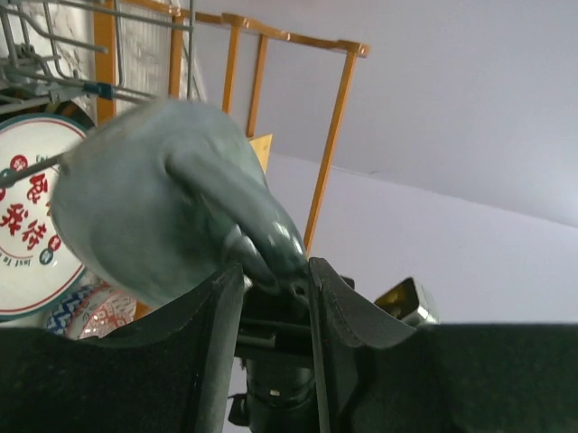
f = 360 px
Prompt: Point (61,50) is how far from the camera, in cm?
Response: 36.5

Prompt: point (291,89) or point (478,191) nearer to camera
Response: point (291,89)

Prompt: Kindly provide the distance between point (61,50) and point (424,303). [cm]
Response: 42.5

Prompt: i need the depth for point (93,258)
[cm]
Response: 15.6

